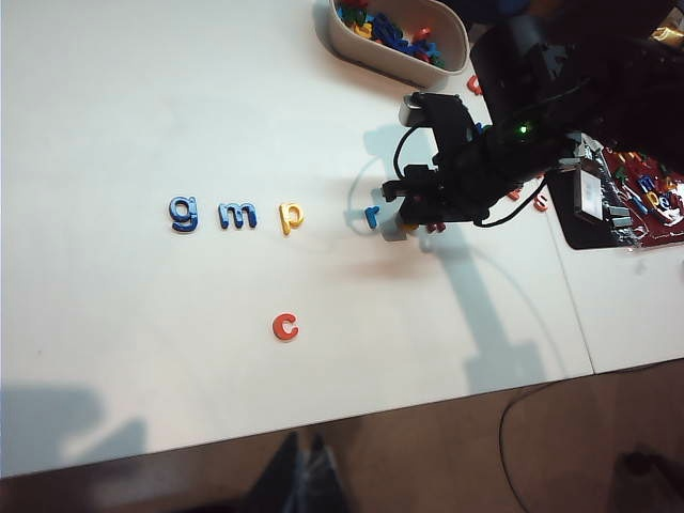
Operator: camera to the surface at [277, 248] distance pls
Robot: around 46.7 cm
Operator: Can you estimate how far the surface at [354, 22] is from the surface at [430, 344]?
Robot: around 40.0 cm
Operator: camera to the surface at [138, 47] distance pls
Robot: around 47.9 cm
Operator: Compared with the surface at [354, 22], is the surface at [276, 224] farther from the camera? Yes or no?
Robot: no
